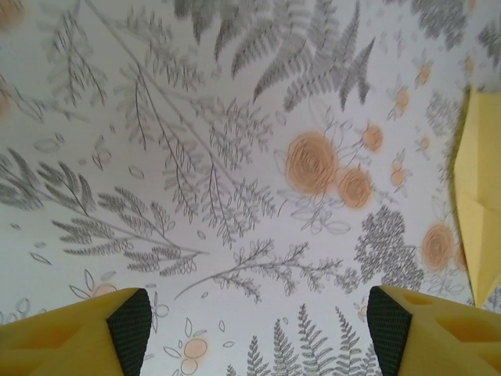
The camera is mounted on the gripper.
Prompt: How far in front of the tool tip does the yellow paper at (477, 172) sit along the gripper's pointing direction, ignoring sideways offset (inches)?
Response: 7.2

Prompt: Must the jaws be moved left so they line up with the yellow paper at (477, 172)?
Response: Nope.

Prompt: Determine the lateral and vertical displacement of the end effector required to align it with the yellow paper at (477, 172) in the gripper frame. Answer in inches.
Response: 7.9 to the right; 1.3 down

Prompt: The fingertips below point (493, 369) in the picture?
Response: Nope.

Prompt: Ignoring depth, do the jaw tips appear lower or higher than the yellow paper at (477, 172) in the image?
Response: Lower.

